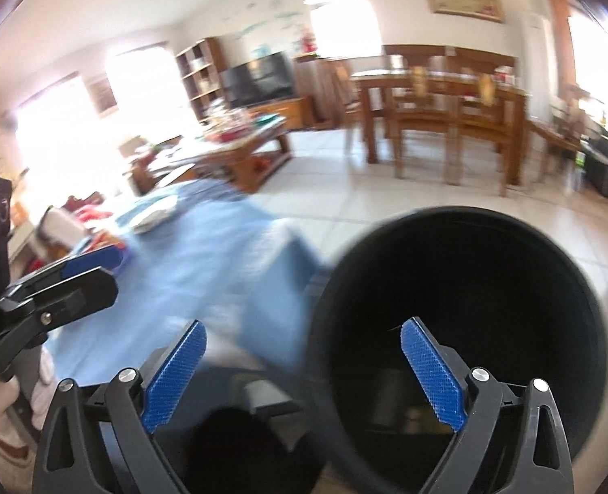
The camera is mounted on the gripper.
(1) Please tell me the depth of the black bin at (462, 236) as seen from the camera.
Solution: 233mm
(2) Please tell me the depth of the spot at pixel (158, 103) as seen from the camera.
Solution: 3145mm
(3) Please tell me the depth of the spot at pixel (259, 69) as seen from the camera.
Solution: 2936mm
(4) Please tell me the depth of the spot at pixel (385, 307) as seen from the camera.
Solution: 248mm
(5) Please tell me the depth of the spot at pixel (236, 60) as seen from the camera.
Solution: 3181mm
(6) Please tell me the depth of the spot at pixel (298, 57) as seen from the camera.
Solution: 2548mm
